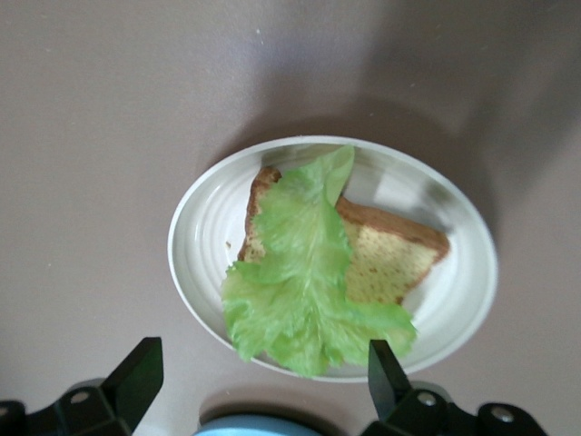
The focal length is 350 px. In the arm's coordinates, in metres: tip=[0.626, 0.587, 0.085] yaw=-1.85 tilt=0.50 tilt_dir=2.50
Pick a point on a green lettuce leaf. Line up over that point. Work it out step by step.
Green lettuce leaf: pixel (287, 308)
Spot straight below the gripper: (290, 270)
Offset right in the picture ≈ -0.001 m
Offset up in the picture ≈ -0.028 m
Picture right, in the arm's axes = (cos(yaw), sin(yaw)) = (cos(-1.85), sin(-1.85)) = (-0.276, -0.961)
Picture up, in the arm's axes = (-sin(yaw), cos(yaw)) = (0.961, -0.276)
Move = offset right × picture right + offset up × picture up = -0.001 × (-0.276, -0.961) + (-0.028) × (0.961, -0.276) = (-0.027, 0.009) m
Target = tip + move = (0.626, 0.587) + (-0.027, 0.009) = (0.599, 0.596) m
Distance to move = √((-0.027)² + 0.009²) = 0.028 m
Lined up already (within 0.02 m)? 0.028 ≥ 0.02, so no
